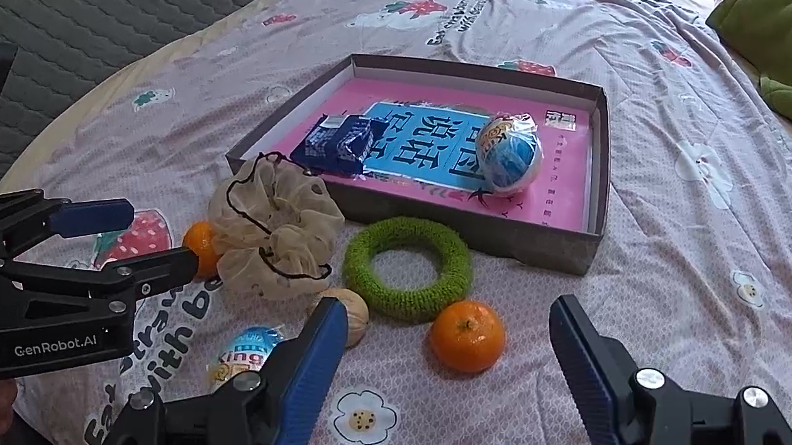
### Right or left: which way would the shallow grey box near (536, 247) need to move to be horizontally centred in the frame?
left

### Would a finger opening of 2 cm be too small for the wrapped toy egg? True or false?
True.

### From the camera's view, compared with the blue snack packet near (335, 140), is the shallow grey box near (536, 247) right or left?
right

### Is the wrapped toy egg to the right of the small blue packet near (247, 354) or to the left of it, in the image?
right

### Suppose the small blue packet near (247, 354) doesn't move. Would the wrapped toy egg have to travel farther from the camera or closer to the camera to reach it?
closer

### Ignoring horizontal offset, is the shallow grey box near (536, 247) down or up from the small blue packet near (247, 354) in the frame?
up

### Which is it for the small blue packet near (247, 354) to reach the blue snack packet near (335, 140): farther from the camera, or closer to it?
farther

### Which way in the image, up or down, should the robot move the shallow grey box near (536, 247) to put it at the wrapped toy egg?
up

